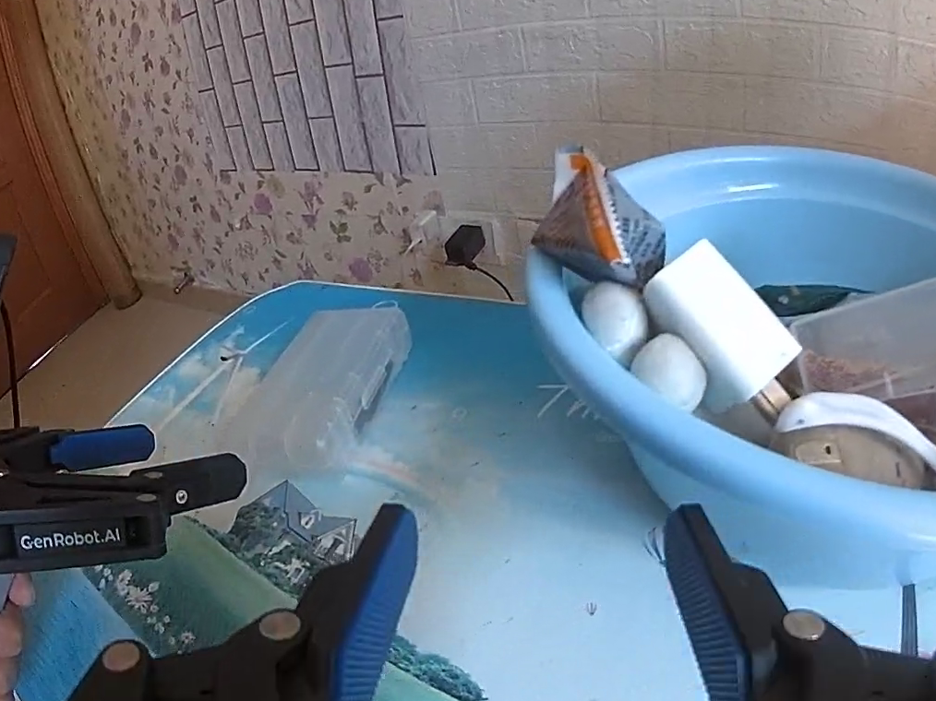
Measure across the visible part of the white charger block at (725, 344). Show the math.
Physical size ≈ 4.4 cm
Edge pixels: (662, 269), (763, 389)
Apparent size = √((763 - 662)² + (389 - 269)²) = 157 px
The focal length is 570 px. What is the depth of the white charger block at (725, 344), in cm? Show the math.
Distance from the camera = focal length · physical size / apparent size = 570 · 4.4 / 157 = 16.0 cm
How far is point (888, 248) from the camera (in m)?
0.260
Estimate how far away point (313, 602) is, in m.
0.079
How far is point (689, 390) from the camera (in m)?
0.154
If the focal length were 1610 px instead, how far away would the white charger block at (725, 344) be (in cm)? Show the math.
Distance from the camera = focal length · physical size / apparent size = 1610 · 4.4 / 157 = 45.1 cm
